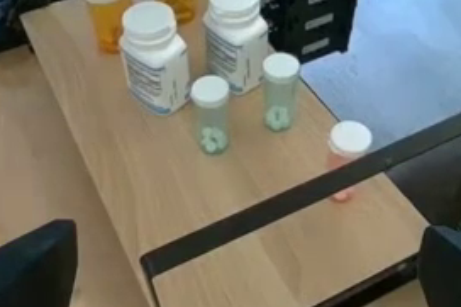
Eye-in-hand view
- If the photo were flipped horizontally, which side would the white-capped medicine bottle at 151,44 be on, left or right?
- Right
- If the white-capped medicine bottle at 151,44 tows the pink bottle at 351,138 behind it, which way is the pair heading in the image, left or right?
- Left
